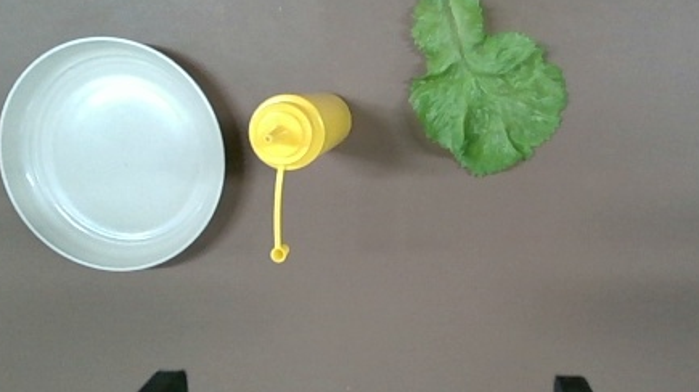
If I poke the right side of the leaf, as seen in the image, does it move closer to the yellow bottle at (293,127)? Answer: yes
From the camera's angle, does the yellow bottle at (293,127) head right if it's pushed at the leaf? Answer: yes
